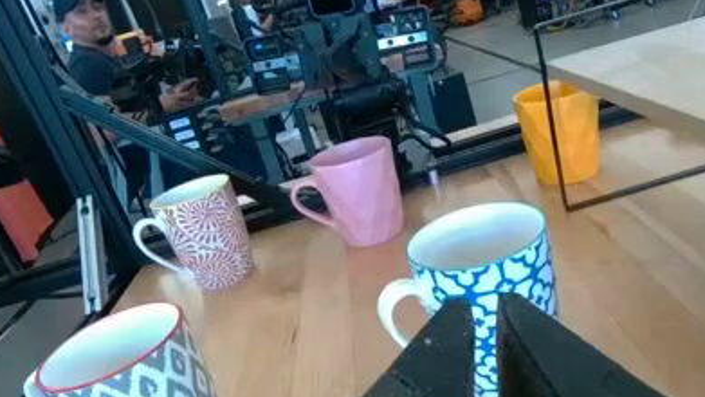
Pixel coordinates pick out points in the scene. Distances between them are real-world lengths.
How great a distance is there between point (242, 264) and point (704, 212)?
461 mm

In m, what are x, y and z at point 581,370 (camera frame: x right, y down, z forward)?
(0.030, 0.022, 0.073)

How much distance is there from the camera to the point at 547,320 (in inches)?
3.63

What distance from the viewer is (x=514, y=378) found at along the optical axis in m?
0.083

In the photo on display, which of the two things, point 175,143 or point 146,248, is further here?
point 175,143

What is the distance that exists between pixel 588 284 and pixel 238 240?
36.8 centimetres

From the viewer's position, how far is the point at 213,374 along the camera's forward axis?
0.491 metres

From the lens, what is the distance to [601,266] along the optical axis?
0.456 metres

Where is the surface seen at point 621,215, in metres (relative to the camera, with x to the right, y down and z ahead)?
(0.250, 0.016, 0.522)

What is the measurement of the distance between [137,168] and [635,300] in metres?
0.668

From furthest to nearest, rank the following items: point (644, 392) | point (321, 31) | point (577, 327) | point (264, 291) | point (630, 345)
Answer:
1. point (264, 291)
2. point (321, 31)
3. point (577, 327)
4. point (630, 345)
5. point (644, 392)

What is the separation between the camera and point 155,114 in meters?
2.245

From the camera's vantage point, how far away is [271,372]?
18.35 inches

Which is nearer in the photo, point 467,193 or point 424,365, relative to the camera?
point 424,365

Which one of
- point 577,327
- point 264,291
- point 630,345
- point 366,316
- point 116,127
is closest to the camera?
point 630,345

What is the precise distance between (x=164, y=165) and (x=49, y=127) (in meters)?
0.144

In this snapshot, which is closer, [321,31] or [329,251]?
[321,31]

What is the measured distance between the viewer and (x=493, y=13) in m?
4.664

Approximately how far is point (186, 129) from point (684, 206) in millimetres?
1952

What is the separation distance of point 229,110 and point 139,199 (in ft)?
4.346

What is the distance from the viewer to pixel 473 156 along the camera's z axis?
0.763 meters

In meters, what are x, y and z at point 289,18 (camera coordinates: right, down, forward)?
(-0.062, -0.182, 0.624)

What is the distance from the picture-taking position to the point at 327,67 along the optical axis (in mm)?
551
